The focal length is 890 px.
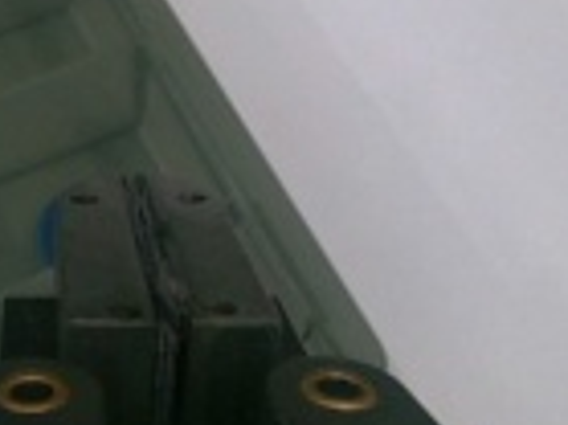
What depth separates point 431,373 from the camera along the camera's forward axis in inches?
9.53

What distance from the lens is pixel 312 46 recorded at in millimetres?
279

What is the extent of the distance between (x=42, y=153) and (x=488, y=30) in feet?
0.465

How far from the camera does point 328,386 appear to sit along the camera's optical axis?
7.8 cm

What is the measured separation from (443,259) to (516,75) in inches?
2.63

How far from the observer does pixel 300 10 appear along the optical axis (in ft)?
0.933

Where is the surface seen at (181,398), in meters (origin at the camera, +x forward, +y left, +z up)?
(0.081, 0.009, -0.017)

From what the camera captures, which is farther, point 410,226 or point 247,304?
point 410,226

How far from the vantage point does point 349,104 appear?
27.2 cm

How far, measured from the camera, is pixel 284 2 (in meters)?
0.284

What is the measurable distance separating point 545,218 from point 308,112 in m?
0.070

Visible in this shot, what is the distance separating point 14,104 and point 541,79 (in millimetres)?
156

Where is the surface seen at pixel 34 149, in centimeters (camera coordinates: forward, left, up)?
(24.3, 7.0, 1.8)

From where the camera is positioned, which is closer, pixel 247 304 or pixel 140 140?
pixel 247 304

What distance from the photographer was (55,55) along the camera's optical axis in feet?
0.841

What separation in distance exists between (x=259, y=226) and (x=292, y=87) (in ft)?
0.248

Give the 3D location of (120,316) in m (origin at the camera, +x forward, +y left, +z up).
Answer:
(0.080, 0.015, -0.009)

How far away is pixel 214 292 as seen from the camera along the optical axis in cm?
8.5

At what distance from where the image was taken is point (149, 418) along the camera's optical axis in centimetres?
8.0
